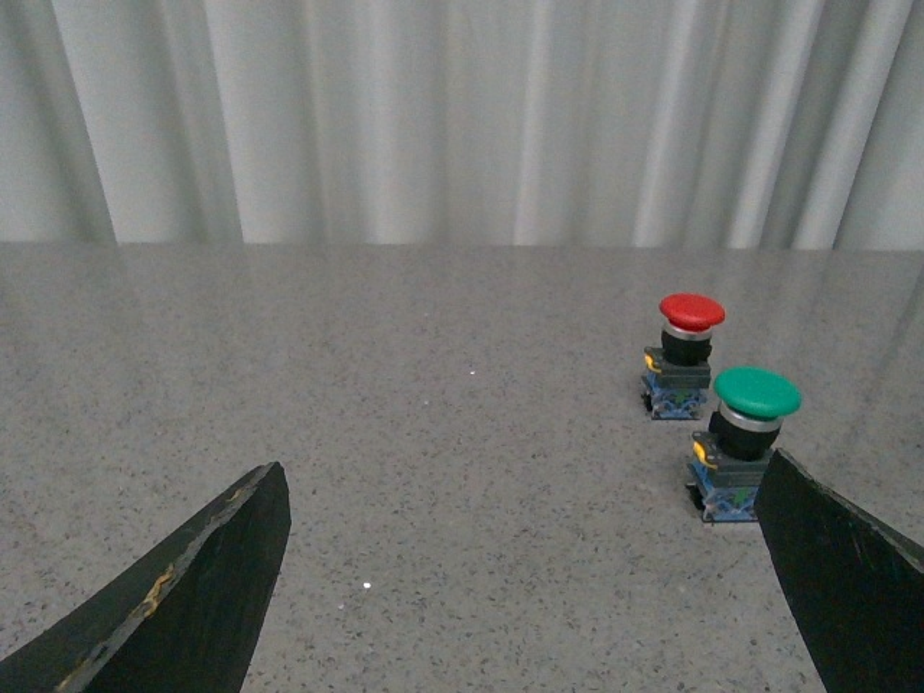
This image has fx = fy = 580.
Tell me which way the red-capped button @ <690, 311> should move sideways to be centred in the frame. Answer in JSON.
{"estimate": "left"}

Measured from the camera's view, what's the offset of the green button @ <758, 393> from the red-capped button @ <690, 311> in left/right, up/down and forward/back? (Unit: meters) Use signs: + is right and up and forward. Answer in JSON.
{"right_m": 0.002, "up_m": -0.044, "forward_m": -0.075}

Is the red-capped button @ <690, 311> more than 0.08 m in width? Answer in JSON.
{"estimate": false}

